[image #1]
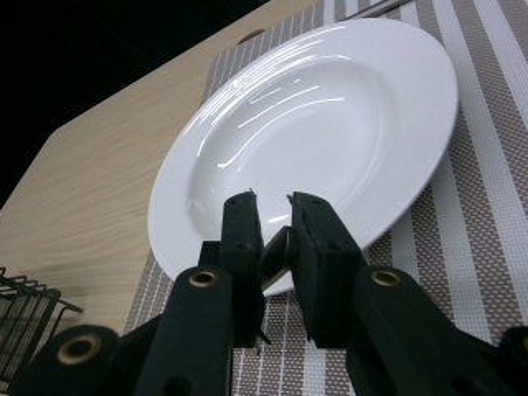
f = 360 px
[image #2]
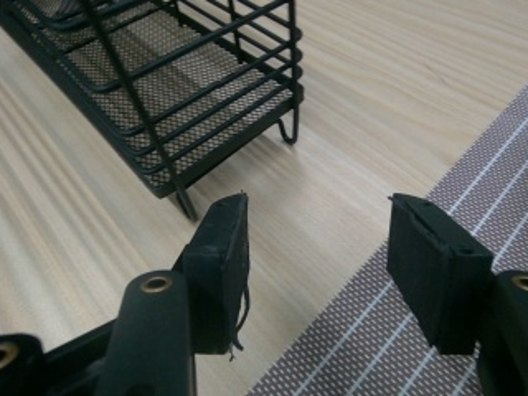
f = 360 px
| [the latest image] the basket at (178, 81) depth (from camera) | 22.0 cm |
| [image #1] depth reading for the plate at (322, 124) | 25.7 cm |
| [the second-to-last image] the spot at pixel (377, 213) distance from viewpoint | 16.5 cm |
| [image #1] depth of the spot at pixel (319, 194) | 22.3 cm |
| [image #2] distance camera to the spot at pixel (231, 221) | 8.3 cm |
